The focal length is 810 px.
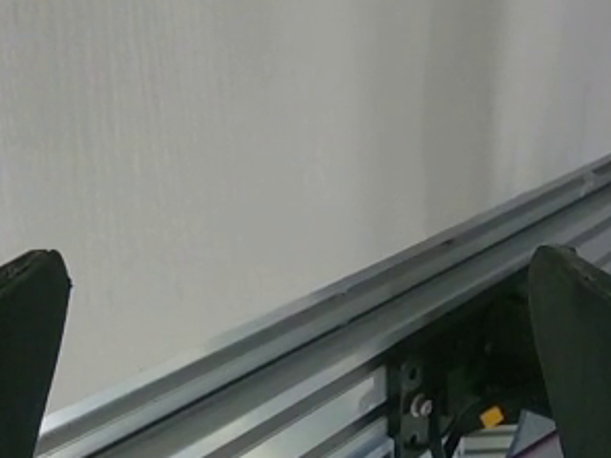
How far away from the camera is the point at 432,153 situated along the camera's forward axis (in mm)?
419

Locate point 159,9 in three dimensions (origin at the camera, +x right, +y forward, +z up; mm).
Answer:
(-51, 275, 76)

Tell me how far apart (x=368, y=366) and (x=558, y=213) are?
0.22m

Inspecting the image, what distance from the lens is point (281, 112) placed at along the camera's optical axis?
0.33 metres

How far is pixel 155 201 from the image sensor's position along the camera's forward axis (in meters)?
0.29

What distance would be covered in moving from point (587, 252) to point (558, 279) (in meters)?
0.49

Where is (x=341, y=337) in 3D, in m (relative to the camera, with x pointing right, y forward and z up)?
(0.017, 0.397, -0.052)

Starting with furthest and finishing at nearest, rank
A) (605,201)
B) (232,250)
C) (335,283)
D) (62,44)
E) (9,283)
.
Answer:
1. (605,201)
2. (335,283)
3. (232,250)
4. (62,44)
5. (9,283)

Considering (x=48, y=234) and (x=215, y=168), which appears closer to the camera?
(x=48, y=234)

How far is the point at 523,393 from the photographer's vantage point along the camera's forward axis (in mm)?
466

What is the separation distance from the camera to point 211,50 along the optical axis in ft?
0.97

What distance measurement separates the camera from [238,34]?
304 millimetres

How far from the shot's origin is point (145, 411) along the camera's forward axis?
0.32 m

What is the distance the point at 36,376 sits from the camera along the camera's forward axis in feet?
0.44

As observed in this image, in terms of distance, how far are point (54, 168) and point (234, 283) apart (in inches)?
3.91

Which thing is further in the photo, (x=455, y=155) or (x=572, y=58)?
(x=572, y=58)

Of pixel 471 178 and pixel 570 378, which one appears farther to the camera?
pixel 471 178

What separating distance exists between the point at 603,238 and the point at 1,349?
1.846 ft

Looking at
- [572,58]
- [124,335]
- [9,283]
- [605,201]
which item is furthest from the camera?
[605,201]

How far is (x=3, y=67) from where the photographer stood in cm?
23.8

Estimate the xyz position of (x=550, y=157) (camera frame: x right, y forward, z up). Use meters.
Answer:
(0.157, 0.519, 0.046)

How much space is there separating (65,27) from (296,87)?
0.11 m

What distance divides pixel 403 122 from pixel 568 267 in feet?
0.88
